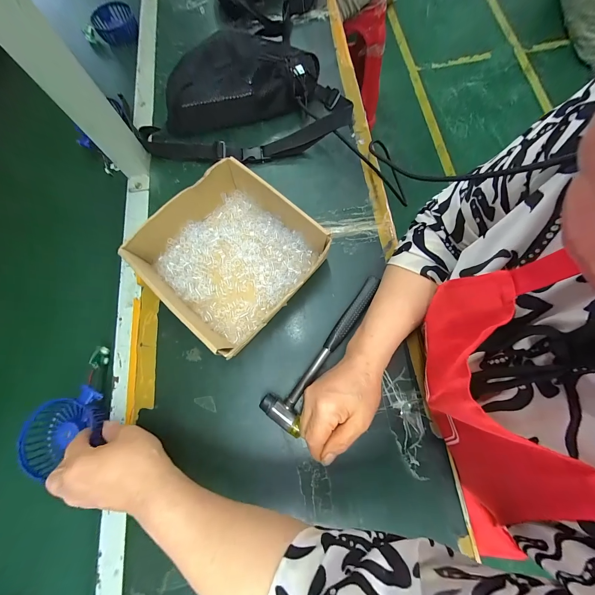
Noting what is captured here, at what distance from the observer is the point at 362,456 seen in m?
0.316

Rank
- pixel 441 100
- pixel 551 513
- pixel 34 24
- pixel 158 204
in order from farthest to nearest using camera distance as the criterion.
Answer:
pixel 441 100
pixel 158 204
pixel 34 24
pixel 551 513

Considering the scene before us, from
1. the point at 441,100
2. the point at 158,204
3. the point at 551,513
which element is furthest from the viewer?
the point at 441,100

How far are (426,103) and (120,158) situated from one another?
1.492 meters

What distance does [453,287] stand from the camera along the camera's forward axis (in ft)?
0.859

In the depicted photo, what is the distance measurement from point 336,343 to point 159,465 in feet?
0.781

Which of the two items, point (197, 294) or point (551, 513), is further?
point (197, 294)

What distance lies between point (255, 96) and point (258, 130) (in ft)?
0.160

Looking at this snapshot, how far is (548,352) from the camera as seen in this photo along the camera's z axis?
202 mm

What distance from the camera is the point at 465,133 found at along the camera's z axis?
1264 millimetres

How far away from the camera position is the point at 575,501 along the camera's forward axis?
0.160 meters

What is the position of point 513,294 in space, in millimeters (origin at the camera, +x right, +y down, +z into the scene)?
(178, -2, 208)

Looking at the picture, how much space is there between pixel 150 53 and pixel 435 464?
0.821 m

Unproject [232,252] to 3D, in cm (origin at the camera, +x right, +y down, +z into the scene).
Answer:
(-9.9, -6.9, 38.6)

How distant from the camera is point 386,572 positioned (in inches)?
6.90

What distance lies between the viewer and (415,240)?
0.321 m

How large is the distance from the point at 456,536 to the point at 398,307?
271mm

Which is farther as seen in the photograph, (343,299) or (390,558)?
(343,299)

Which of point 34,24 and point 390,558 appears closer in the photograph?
point 390,558

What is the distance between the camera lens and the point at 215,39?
381 millimetres

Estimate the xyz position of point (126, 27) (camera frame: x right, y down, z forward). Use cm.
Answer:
(-33.4, -52.7, 49.2)

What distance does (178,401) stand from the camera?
0.336 metres

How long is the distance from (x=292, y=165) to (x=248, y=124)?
0.116 meters
